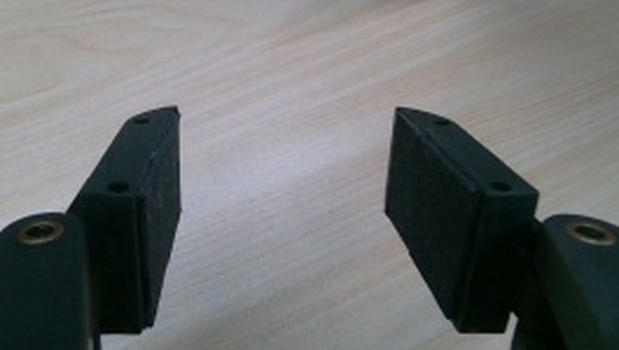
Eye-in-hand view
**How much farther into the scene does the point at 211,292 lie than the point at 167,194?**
44 mm

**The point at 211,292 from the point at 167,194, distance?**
53 mm

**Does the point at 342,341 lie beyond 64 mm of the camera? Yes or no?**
Yes

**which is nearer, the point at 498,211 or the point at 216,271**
The point at 498,211

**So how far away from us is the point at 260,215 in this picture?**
154 mm

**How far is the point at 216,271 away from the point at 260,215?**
22 mm

